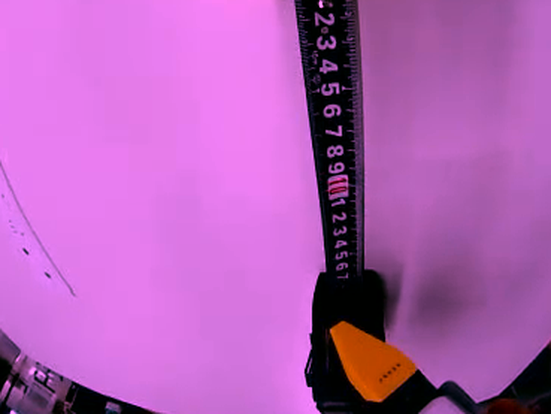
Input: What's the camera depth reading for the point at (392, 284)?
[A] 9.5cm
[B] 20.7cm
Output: B
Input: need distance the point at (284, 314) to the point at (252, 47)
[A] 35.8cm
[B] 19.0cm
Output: B
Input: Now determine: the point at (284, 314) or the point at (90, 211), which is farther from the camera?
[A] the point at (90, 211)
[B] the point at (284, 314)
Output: B
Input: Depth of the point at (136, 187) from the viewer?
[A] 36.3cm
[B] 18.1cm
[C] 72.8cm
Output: B
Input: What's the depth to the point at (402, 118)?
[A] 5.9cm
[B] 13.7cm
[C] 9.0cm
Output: B
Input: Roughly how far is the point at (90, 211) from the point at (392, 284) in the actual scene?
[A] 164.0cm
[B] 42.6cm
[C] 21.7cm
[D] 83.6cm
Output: C
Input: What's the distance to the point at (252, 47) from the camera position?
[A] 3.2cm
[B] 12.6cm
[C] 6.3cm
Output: B
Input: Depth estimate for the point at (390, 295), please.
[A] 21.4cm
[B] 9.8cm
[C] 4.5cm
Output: A
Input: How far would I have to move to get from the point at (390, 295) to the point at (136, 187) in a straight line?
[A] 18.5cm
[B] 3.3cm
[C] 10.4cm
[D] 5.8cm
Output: A
